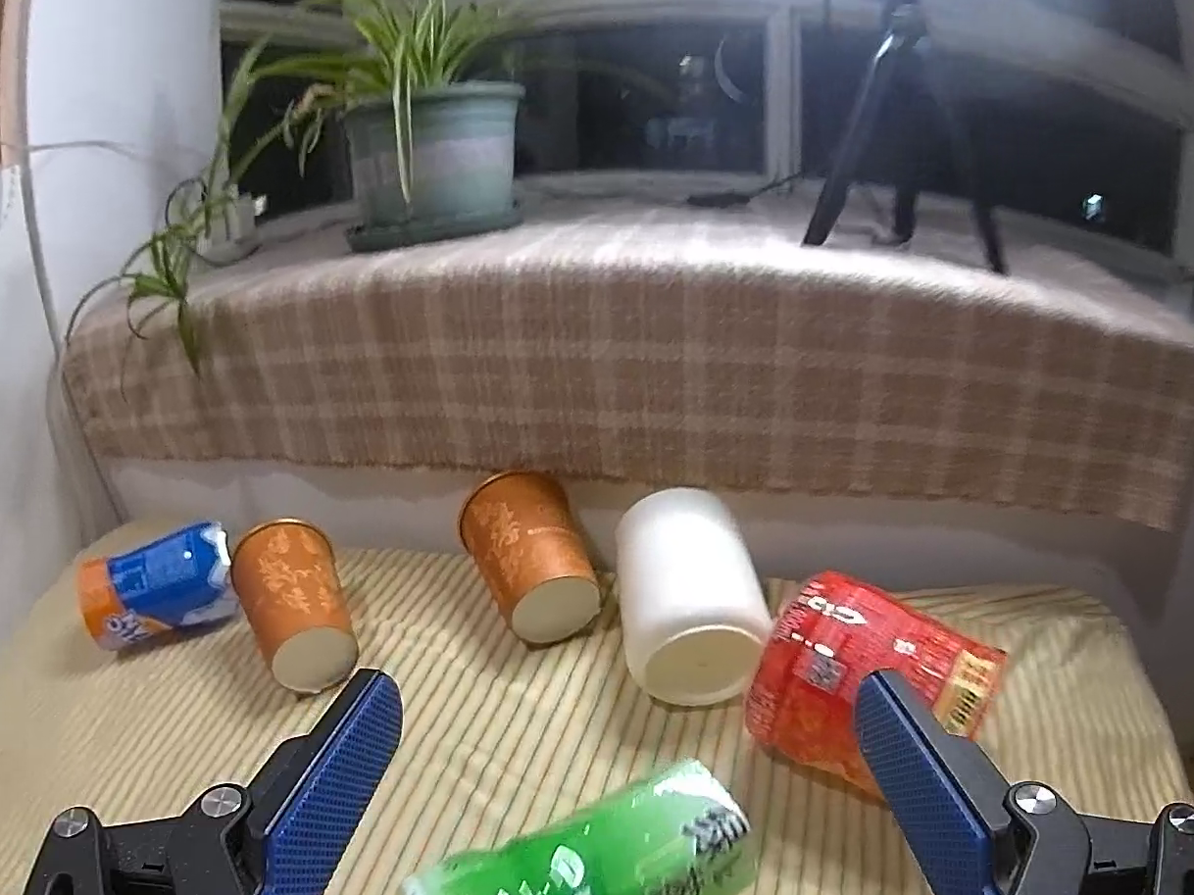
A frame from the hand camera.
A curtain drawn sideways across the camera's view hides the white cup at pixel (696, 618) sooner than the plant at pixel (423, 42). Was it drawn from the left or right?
right
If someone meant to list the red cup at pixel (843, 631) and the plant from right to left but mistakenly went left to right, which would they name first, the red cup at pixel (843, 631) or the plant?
the plant
